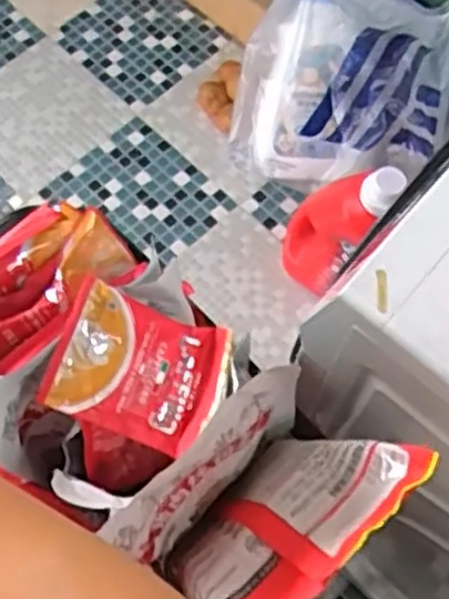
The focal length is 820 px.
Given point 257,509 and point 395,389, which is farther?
point 395,389

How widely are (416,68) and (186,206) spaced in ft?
1.67

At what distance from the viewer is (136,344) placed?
53.0 centimetres

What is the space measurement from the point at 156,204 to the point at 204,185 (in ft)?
0.33

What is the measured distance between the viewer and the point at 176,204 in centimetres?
160.1

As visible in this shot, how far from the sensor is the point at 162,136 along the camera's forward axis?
64.34 inches

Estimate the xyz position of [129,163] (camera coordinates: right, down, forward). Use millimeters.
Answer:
(-193, -275, 1628)

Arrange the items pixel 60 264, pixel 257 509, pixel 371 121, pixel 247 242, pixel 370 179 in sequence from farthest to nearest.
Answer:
pixel 247 242 → pixel 371 121 → pixel 370 179 → pixel 60 264 → pixel 257 509

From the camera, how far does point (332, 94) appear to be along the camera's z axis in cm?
144.8

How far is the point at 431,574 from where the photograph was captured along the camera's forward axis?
4.444ft

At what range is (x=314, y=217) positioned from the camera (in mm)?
1409

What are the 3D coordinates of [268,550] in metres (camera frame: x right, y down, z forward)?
(0.028, 0.166, 0.560)

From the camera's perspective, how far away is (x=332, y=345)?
68.3 centimetres

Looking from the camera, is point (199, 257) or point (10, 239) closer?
point (10, 239)

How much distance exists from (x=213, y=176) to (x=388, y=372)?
1.01m

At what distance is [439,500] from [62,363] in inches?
15.68

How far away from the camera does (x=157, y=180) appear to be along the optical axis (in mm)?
1622

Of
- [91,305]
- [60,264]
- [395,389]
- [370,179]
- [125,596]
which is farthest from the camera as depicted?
[370,179]

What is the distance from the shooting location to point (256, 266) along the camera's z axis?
155.2 centimetres

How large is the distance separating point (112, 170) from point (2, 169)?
0.759ft

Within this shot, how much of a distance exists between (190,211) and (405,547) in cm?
71.3

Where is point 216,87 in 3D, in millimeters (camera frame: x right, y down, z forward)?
(-15, -425, 1614)

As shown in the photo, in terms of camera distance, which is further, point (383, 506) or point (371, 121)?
point (371, 121)
